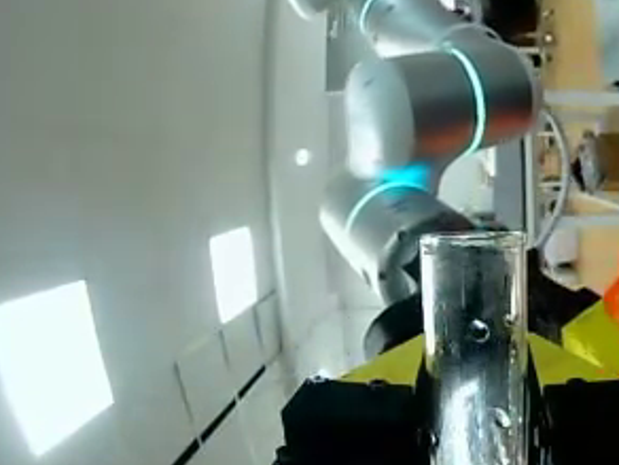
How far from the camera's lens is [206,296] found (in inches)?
117.48

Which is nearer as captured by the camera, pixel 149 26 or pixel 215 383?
pixel 149 26

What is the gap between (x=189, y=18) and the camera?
2634mm

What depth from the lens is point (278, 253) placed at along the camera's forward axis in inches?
157.16

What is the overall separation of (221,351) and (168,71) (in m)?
1.833

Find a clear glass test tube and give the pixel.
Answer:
(478, 425)

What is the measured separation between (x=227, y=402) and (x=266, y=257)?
135.6cm

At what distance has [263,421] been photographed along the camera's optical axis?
3.558m

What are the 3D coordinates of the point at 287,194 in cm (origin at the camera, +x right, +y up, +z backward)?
(-21.1, 34.4, -420.8)

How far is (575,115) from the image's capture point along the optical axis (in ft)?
8.417

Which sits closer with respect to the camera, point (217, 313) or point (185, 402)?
point (185, 402)

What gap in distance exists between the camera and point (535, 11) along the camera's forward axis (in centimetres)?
379.7

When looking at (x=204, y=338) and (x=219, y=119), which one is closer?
(x=204, y=338)

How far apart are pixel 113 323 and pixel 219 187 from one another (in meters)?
1.391

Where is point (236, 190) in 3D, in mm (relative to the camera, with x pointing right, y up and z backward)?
(-572, 305, -3448)

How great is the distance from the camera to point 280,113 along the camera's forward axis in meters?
3.992

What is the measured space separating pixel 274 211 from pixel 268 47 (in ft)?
4.698

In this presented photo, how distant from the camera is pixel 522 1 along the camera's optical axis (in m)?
3.810
